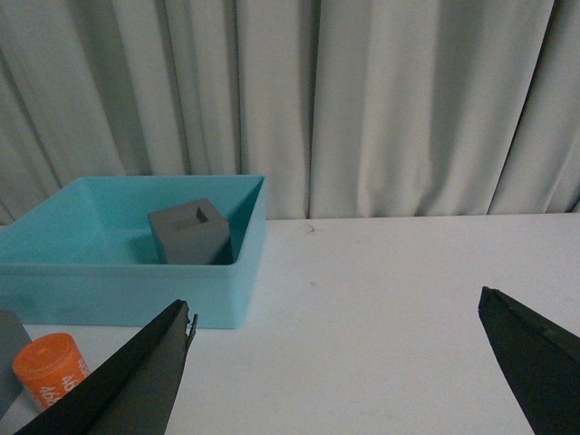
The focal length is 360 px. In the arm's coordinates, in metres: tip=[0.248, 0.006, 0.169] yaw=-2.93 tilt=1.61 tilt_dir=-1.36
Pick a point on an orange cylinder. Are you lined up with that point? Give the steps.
Orange cylinder: at (49, 366)
Going straight down, the gripper lands: below the image
Gap right in the image ≈ -0.218 m
Gap up in the image ≈ 0.131 m
Image right, in the arm's axes = (cos(yaw), sin(yaw)) = (cos(-2.93), sin(-2.93)) = (-0.978, -0.210)
Image up, in the arm's axes = (-sin(yaw), cos(yaw)) = (0.210, -0.978)
Move = gap right * image right + gap up * image up = -0.218 * (-0.978, -0.210) + 0.131 * (0.210, -0.978) = (0.241, -0.082) m
New position = tip + move = (0.248, 0.006) + (0.241, -0.082) = (0.489, -0.076) m
Length of the move = sqrt(0.241^2 + (-0.082)^2) = 0.255 m
Lined up (within 0.02 m)? 0.255 >= 0.02, so no
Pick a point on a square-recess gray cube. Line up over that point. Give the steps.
Square-recess gray cube: at (190, 231)
Going straight down, the gripper lands: below the image
Gap right in the image ≈ -0.146 m
Gap up in the image ≈ 0.336 m
Image right, in the arm's axes = (cos(yaw), sin(yaw)) = (cos(-2.93), sin(-2.93)) = (-0.978, -0.210)
Image up, in the arm's axes = (-sin(yaw), cos(yaw)) = (0.210, -0.978)
Move = gap right * image right + gap up * image up = -0.146 * (-0.978, -0.210) + 0.336 * (0.210, -0.978) = (0.213, -0.298) m
New position = tip + move = (0.248, 0.006) + (0.213, -0.298) = (0.461, -0.292) m
Length of the move = sqrt(0.213^2 + (-0.298)^2) = 0.366 m
Lined up to begin with (within 0.02 m)? 0.366 >= 0.02, so no
